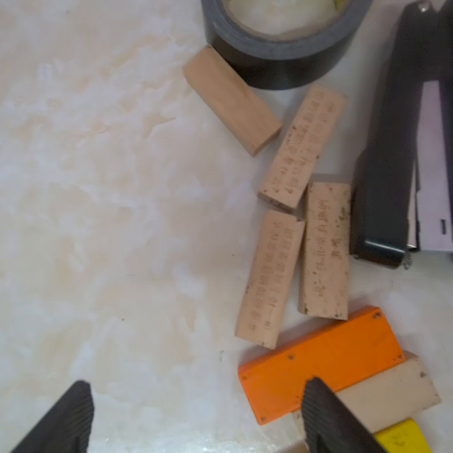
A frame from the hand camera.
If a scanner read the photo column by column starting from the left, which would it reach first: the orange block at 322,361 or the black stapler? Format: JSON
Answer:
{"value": "the orange block"}
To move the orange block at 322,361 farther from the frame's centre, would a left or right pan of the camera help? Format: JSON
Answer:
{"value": "left"}
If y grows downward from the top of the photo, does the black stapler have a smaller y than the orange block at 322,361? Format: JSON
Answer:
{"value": "yes"}
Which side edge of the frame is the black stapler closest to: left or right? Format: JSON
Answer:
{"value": "right"}
